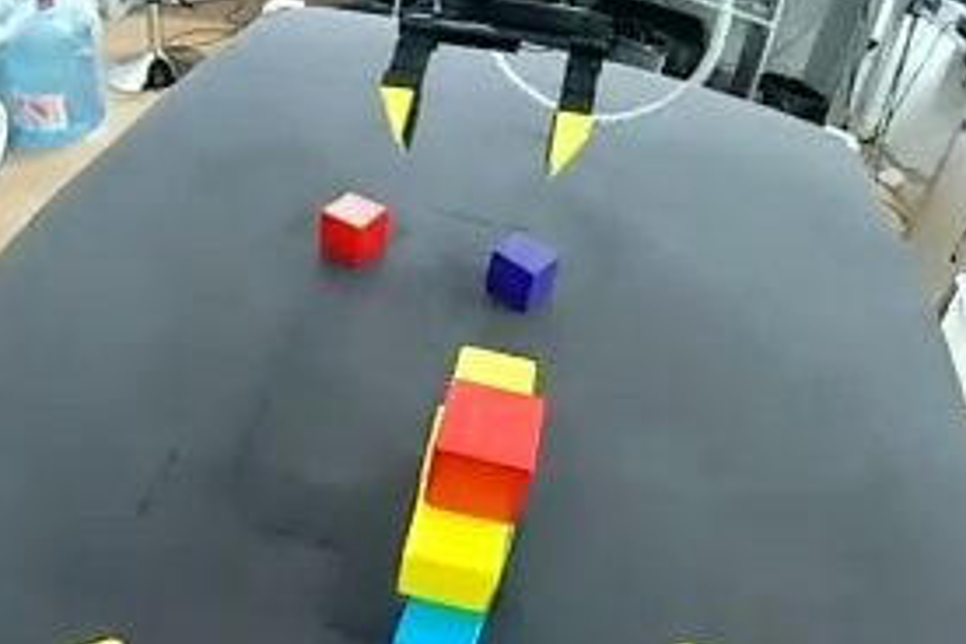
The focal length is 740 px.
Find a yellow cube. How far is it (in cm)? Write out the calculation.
Position in the image: (456, 554)
Edges: (408, 545), (502, 572)
Size in pixels = √((502 - 408)² + (572 - 545)²) = 98 px
True size ≈ 3.1 cm
Depth = focal length · true size / size in pixels = 740 · 3.1 / 98 = 23.4 cm
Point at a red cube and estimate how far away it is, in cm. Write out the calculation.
Position in the image: (488, 432)
Edges: (471, 511), (501, 389)
Size in pixels = √((501 - 471)² + (511 - 389)²) = 126 px
True size ≈ 3.9 cm
Depth = focal length · true size / size in pixels = 740 · 3.9 / 126 = 22.9 cm
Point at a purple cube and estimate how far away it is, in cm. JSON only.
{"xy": [519, 274], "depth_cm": 42.3}
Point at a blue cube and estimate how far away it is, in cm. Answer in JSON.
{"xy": [435, 642], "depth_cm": 26.4}
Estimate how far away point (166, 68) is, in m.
2.247
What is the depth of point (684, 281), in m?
0.478
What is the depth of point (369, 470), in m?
0.352
